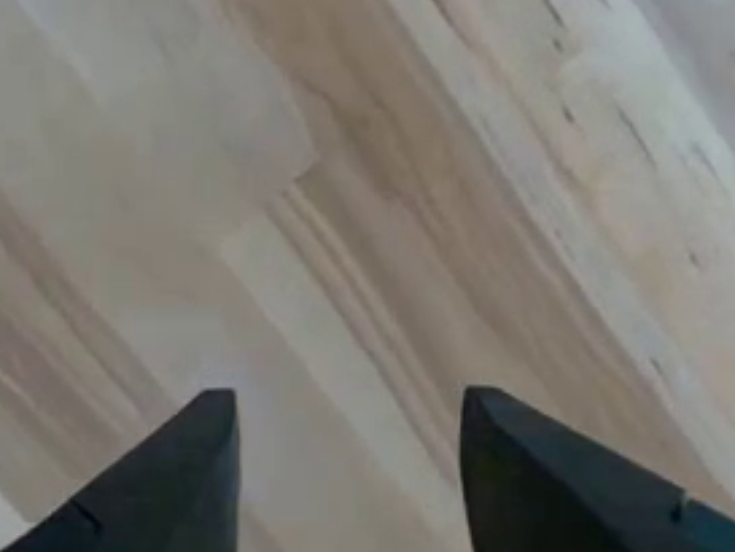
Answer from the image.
Input: Between the spot at <267, 98> and the spot at <203, 426>, which is at greater depth?
Output: The spot at <267, 98>
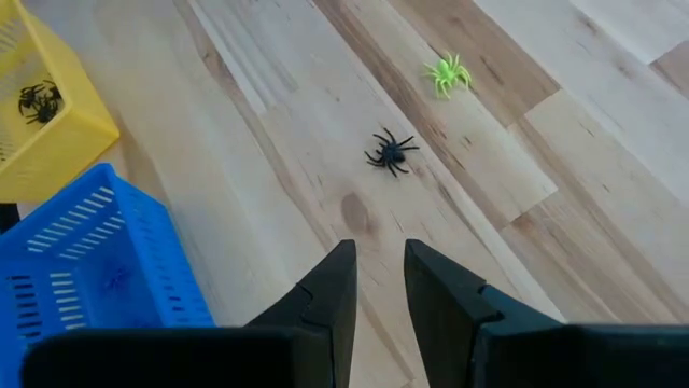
Input: Between the spot at <530, 147> and the spot at <303, 168>, which is at greater depth?
Output: The spot at <303, 168>
